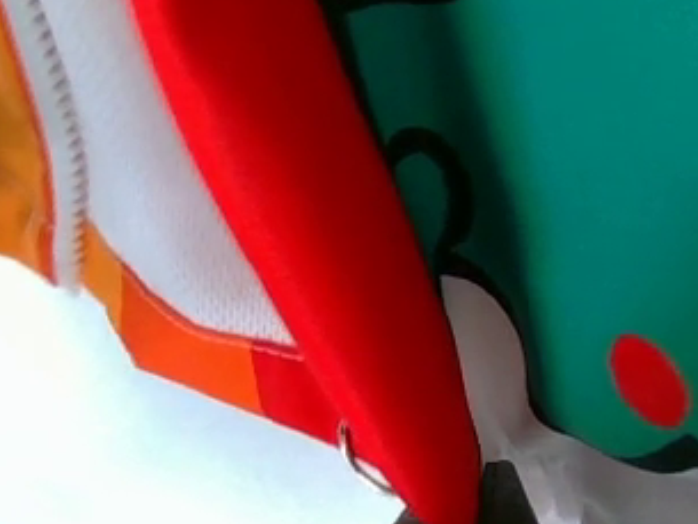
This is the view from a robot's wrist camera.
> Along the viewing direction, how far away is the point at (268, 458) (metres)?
Approx. 0.213 m.
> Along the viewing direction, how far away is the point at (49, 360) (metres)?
Approx. 0.263 m.
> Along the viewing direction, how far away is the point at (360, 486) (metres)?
Approx. 0.195 m.
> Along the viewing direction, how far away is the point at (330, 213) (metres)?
Approx. 0.112 m.
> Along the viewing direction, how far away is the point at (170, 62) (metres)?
Approx. 0.105 m.
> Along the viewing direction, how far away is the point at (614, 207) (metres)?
Approx. 0.117 m.
